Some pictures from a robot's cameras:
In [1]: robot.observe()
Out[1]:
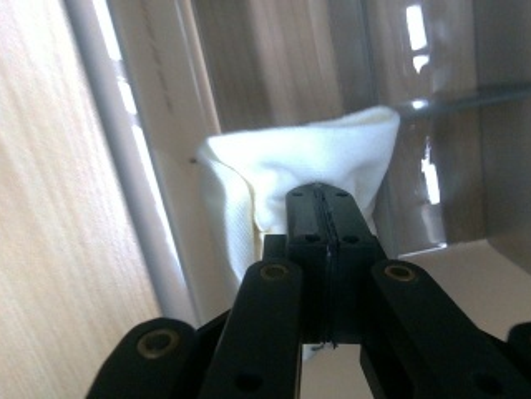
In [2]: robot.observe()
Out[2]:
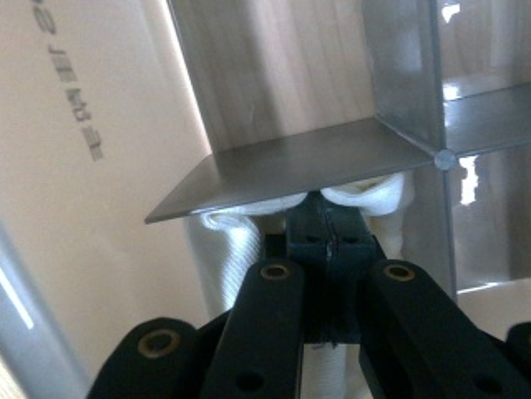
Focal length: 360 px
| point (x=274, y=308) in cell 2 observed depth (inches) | 2.4 |
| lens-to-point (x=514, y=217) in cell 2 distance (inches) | 4.7 |
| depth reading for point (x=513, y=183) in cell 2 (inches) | 4.6 |
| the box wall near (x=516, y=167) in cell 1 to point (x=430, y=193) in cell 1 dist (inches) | 1.4 |
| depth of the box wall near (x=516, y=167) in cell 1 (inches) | 5.6 |
